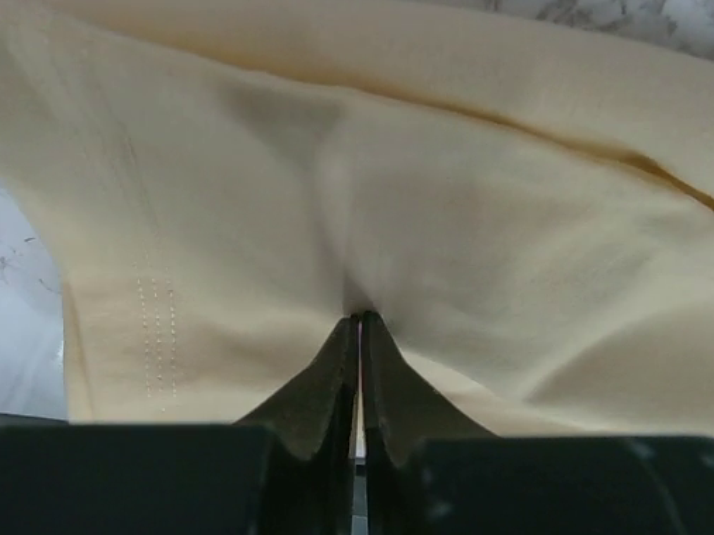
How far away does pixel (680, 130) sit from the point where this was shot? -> 8.1 centimeters
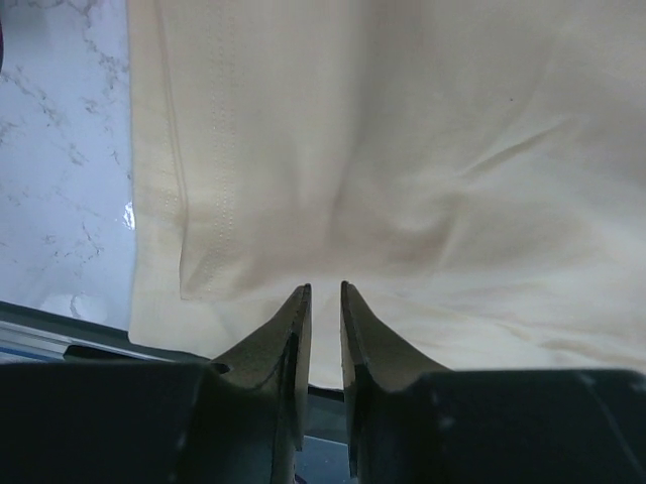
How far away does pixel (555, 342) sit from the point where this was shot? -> 23.7 centimeters
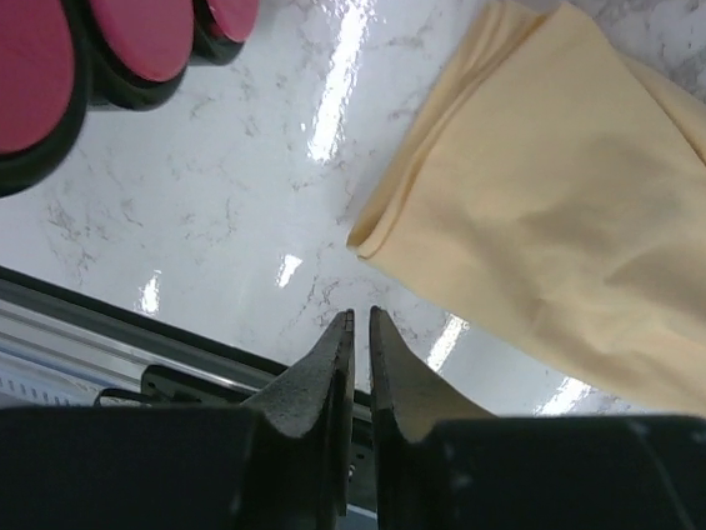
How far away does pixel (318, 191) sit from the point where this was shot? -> 28.1 centimeters
